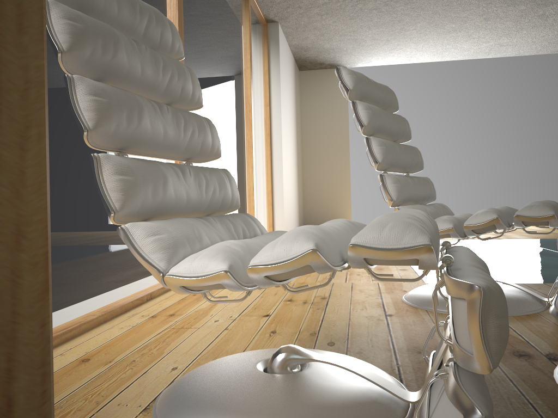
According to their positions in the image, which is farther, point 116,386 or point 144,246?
point 116,386

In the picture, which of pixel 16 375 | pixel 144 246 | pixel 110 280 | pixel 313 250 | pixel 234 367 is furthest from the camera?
pixel 110 280

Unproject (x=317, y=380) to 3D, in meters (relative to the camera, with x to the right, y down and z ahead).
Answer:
(0.08, 0.37, 0.97)

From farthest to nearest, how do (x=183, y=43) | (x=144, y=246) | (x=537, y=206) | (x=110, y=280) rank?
(x=183, y=43)
(x=110, y=280)
(x=537, y=206)
(x=144, y=246)

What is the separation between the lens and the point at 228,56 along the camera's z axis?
3735 mm

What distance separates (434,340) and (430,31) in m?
5.30

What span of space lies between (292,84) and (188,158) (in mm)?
5555

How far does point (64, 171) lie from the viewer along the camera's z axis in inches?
61.9

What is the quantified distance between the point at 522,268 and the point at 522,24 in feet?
13.7

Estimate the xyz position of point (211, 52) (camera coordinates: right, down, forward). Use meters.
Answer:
(-0.46, -0.97, 3.29)

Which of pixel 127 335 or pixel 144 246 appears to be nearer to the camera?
pixel 144 246

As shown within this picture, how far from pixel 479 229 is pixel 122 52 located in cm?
131

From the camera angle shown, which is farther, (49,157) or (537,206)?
(537,206)

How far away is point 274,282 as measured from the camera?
0.80 meters

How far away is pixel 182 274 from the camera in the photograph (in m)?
0.81

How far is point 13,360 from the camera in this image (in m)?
0.36

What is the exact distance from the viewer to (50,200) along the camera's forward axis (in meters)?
1.50

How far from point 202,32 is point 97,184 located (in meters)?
2.47

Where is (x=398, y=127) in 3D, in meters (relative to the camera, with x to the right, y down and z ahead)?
(0.53, -0.30, 2.17)

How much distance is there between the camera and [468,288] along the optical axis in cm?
67

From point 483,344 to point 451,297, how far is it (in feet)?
0.35

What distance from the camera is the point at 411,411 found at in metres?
0.94

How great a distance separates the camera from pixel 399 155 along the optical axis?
2006 mm
